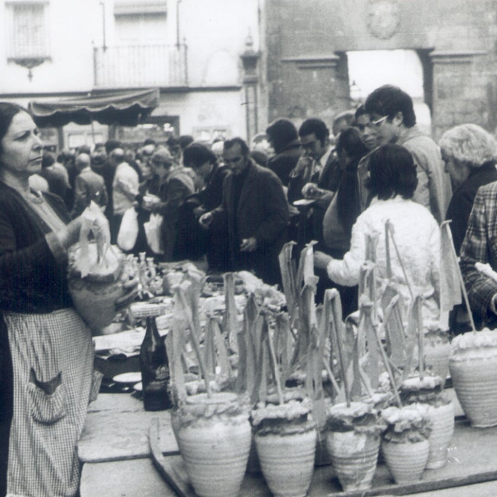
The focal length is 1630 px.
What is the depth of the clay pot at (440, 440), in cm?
300.6
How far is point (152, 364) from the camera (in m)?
3.610
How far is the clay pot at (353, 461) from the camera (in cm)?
289.8
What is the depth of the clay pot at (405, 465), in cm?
292.9
